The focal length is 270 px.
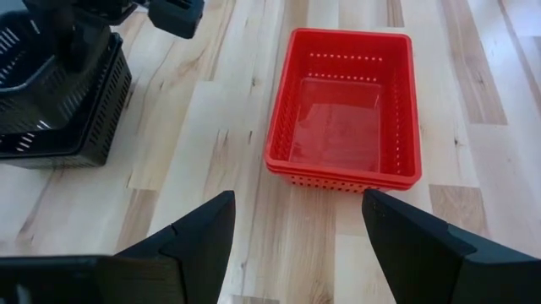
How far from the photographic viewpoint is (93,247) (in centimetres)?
26.0

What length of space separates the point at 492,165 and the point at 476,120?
55mm

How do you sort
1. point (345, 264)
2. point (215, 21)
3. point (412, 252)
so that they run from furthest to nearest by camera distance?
point (215, 21), point (345, 264), point (412, 252)

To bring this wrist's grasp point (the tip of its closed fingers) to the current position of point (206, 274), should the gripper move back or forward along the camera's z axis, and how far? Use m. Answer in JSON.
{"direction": "back", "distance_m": 0.034}

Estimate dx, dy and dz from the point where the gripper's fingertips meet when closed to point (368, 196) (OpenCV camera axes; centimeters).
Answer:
(2.5, -0.4, -0.8)

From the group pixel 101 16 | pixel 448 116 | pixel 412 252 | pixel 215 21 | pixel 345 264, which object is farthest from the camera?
pixel 215 21

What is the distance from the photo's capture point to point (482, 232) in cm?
24.1

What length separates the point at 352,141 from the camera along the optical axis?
0.287m

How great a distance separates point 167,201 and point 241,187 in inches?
2.99

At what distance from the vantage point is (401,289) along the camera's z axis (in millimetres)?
80

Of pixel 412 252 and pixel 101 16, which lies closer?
pixel 412 252

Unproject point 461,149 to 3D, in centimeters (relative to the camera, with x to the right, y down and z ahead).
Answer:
(19.4, -0.5, 27.9)

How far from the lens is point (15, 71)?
29.5cm

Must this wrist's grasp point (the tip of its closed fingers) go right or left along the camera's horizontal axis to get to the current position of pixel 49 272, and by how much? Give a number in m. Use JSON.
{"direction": "left", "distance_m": 0.040}

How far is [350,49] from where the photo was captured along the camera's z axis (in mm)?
282

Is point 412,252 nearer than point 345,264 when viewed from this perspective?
Yes

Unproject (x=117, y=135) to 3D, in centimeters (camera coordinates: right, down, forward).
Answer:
(-18.3, -2.3, 31.9)

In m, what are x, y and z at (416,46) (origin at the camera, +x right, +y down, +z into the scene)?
(0.186, -0.141, 0.352)

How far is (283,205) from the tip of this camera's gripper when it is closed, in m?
0.159

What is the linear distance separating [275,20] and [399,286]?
392mm

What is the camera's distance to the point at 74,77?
23.2 centimetres

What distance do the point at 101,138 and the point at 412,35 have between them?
0.401 meters

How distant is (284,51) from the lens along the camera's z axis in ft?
1.194

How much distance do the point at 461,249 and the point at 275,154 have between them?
179 mm

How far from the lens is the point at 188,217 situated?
0.264 ft

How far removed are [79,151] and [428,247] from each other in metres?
0.285

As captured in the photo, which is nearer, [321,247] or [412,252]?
[412,252]
